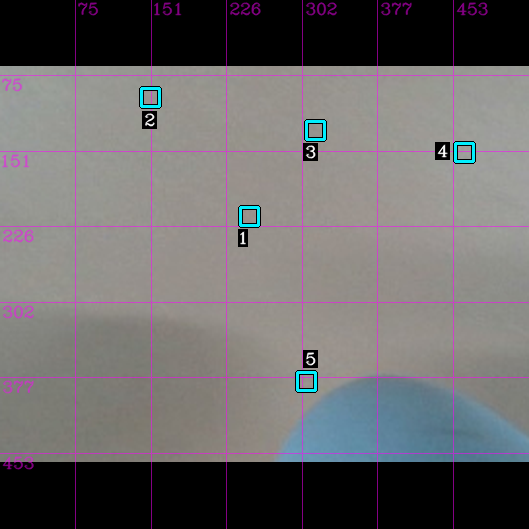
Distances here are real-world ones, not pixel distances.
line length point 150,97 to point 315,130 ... 2.7 inches
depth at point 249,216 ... 12.5 inches
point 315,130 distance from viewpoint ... 12.4 inches
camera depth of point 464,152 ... 12.5 inches
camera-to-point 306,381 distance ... 12.8 inches
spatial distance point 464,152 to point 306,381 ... 4.6 inches
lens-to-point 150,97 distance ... 12.3 inches
